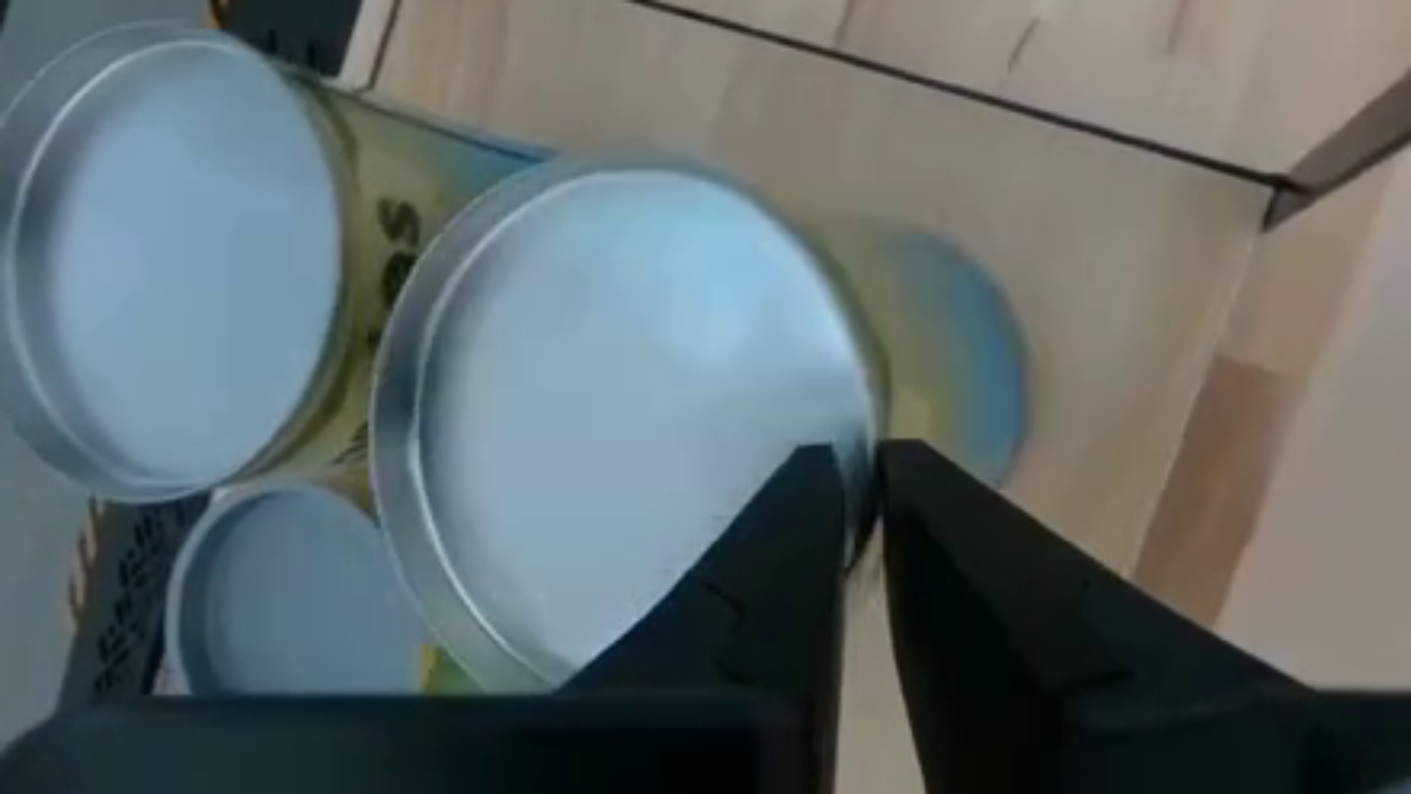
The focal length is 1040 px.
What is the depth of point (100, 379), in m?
0.142
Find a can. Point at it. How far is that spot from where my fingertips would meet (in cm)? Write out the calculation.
Where the fingertips would meet: at (858, 489), depth ≈ 11.0 cm
Can: at (209, 203), depth ≈ 13.6 cm
Forward = object depth - fingertip depth = 13.6 - 11.0 = 2.6 cm
Right of the fingertips ≈ -8.3 cm
Down from the fingertips ≈ -3.3 cm
Distance = √(forward² + right² + down²) = √(2.6² + (-8.3)² + (-3.3)²) = 9.3 cm
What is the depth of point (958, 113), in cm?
20.8
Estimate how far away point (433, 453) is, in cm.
12.3
